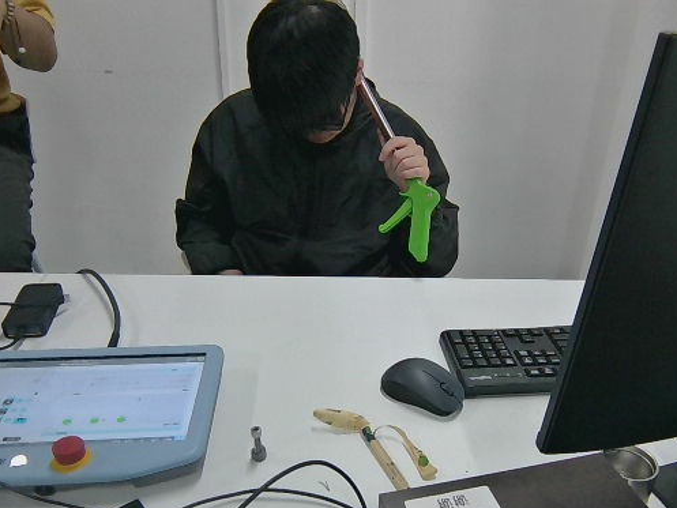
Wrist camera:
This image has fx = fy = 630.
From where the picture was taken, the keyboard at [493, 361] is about 83.1 centimetres away.
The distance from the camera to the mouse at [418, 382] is 76.6 centimetres.
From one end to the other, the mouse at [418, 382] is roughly 9.9 centimetres.
